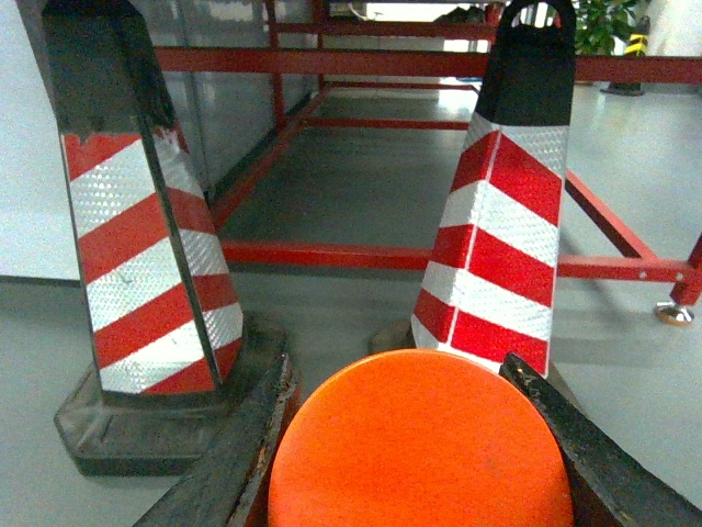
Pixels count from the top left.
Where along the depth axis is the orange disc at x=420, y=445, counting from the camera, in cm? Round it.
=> 7 centimetres
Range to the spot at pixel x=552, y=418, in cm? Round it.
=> 7 centimetres
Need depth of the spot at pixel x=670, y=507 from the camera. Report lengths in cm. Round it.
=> 6 centimetres
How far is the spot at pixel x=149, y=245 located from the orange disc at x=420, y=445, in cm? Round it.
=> 62 centimetres
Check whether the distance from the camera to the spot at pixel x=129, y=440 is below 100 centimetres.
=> Yep
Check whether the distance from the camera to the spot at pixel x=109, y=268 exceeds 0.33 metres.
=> Yep
